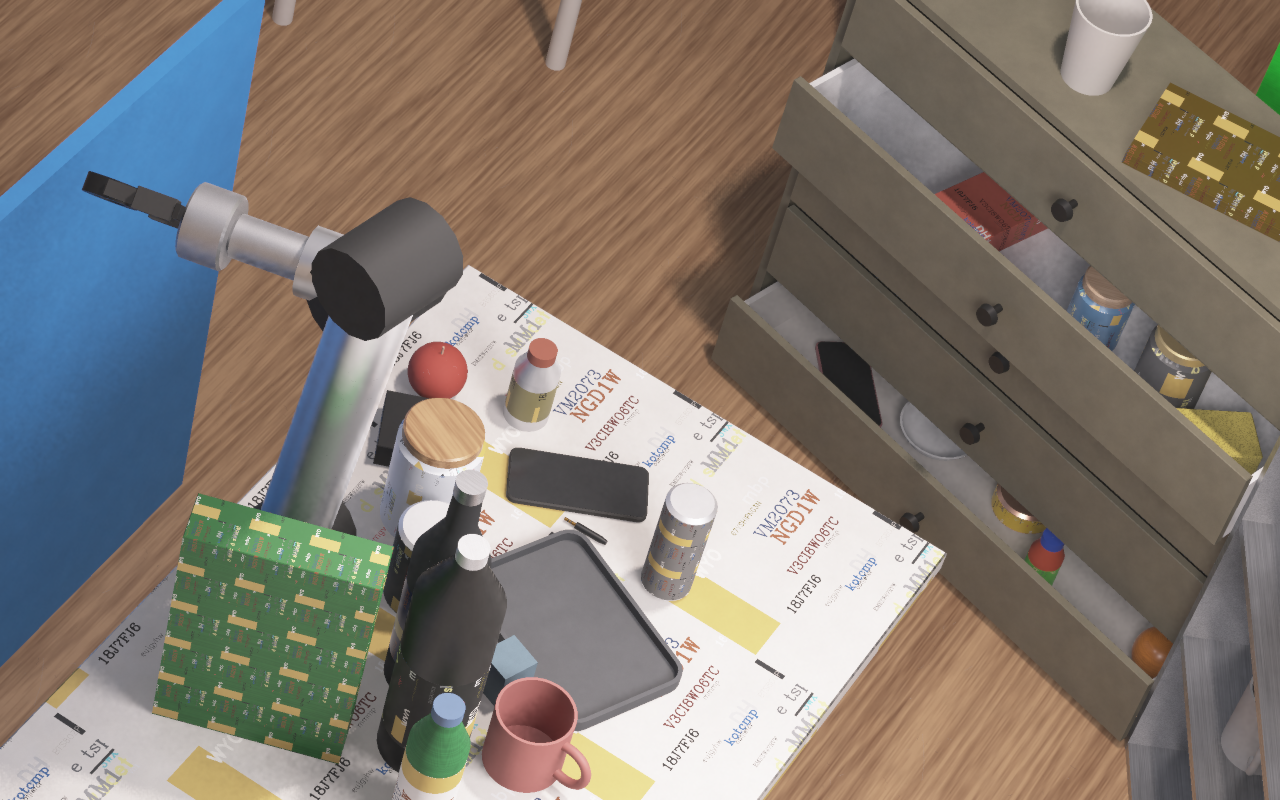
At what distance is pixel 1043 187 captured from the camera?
4.42m

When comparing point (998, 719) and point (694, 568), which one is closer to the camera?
point (694, 568)

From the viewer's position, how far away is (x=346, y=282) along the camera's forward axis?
3.29 meters

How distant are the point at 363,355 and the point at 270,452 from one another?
1361 mm

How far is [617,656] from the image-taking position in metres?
3.80

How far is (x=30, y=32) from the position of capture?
5.10m

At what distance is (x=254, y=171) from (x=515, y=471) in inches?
47.91

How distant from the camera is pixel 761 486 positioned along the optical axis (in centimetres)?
398.4

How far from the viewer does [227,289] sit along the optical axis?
4.87 meters

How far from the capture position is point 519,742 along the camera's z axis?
3.62 metres

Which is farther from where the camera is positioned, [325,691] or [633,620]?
[633,620]

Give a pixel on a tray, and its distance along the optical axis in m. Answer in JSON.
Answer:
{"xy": [583, 627], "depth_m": 3.814}

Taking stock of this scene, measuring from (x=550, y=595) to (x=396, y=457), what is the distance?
214mm

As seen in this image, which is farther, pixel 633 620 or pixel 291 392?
pixel 291 392

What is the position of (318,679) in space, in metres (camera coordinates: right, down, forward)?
(-0.301, 0.261, 3.559)

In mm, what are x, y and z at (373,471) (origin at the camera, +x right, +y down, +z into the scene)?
(-273, 73, 3894)

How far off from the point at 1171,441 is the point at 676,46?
126.3 centimetres

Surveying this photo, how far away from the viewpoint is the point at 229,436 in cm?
471.8
